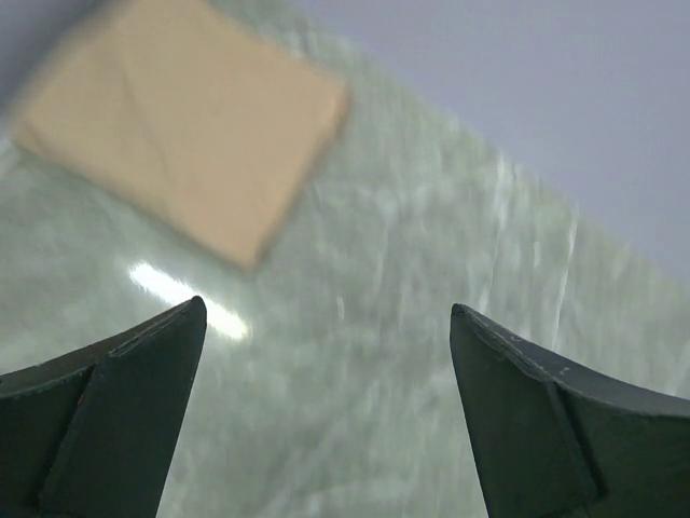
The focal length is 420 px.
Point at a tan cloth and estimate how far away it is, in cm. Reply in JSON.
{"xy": [166, 103], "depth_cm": 41.3}
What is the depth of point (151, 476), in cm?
10.9
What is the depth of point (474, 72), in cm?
45.3
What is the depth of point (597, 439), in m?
0.06
